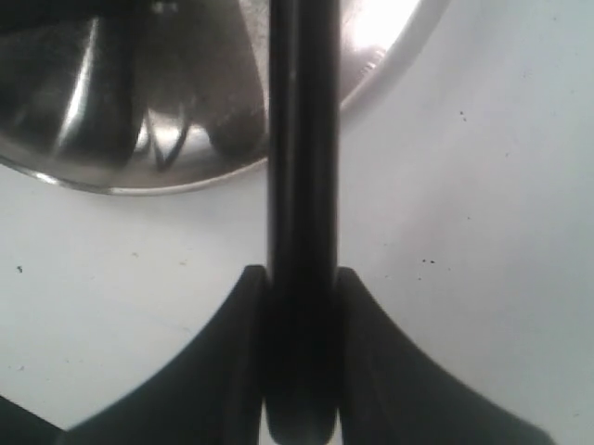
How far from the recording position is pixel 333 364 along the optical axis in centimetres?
9.8

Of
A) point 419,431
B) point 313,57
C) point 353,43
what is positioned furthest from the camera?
point 353,43

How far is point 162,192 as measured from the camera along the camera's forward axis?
201 millimetres

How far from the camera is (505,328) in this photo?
20.6 centimetres

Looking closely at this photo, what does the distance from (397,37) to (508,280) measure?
0.375 feet

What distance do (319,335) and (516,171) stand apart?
0.445 ft

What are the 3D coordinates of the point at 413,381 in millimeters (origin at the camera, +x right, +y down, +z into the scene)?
(18, 27, 70)

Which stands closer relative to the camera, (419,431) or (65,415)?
(419,431)

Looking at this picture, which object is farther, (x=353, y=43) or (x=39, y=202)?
(x=39, y=202)

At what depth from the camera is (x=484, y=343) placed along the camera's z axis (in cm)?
20.8

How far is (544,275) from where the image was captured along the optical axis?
0.20 meters

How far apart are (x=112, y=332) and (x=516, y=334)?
190 millimetres

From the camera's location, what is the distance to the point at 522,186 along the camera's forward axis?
0.635 feet

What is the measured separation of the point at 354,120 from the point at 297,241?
11.2 cm

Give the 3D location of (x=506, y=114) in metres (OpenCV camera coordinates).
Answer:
(0.086, -0.037, 0.189)

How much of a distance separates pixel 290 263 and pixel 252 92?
0.11 metres

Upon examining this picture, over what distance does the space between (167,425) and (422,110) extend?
163 mm

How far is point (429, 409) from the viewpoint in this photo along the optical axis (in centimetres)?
6.4

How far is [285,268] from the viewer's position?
0.317ft

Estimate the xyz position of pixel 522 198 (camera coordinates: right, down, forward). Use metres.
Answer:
(0.096, -0.002, 0.194)

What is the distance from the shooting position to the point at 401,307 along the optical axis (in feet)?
0.69

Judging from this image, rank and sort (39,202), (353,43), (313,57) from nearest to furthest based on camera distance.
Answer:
(313,57), (353,43), (39,202)
